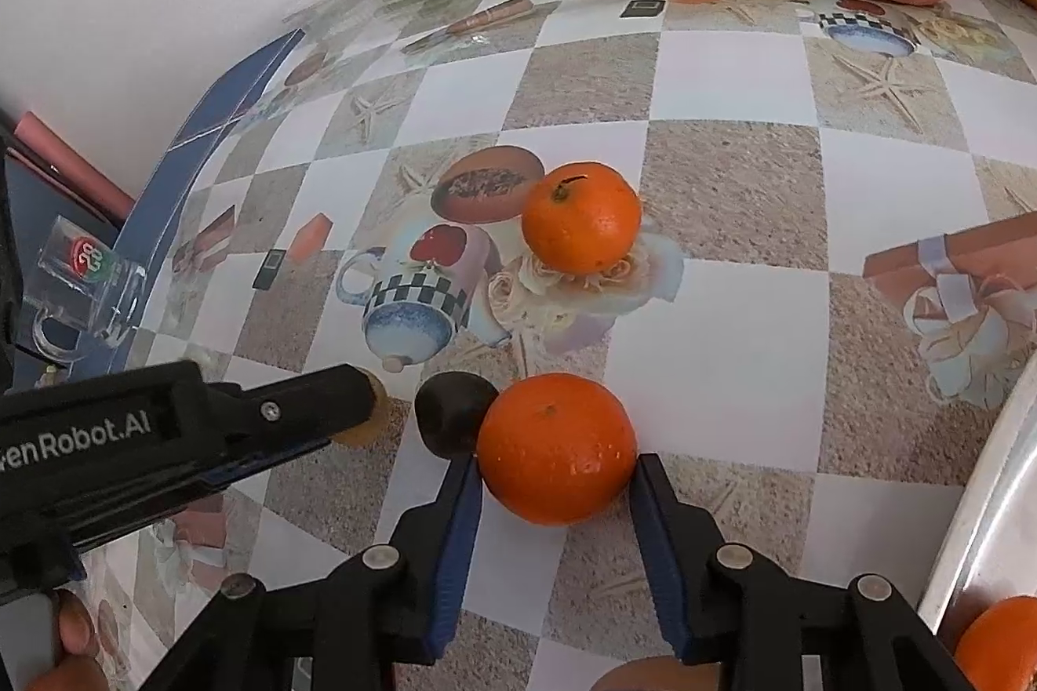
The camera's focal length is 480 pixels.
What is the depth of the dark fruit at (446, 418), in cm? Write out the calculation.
True size ≈ 2.7 cm
Endpoints: (432, 453), (466, 372)
Size in pixels = √((466 - 432)² + (453 - 372)²) = 88 px
Distance from the camera = focal length × true size / size in pixels = 480 × 2.7 / 88 = 14.7 cm
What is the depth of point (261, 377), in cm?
20.2
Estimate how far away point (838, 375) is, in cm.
11.9
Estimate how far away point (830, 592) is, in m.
0.066
